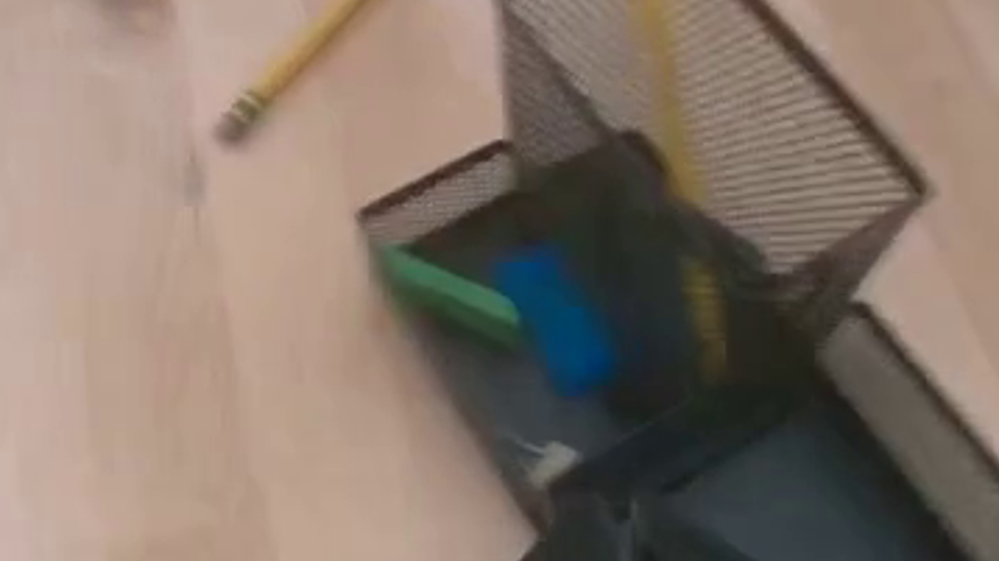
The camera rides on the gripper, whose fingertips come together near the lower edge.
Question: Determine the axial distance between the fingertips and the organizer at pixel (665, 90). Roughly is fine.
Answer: 15 cm forward.

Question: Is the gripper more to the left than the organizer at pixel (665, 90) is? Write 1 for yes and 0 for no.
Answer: 1

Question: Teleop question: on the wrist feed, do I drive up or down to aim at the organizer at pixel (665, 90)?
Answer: Go up.

